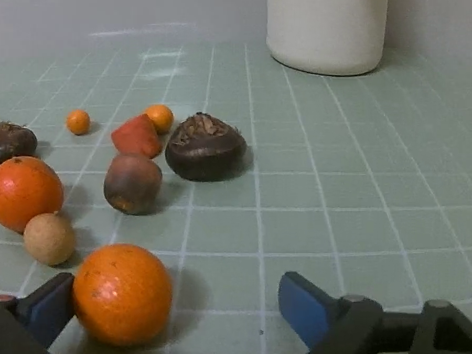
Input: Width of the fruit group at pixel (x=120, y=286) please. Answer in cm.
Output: About 3.5 cm
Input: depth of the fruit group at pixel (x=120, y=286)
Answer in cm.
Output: About 12.7 cm
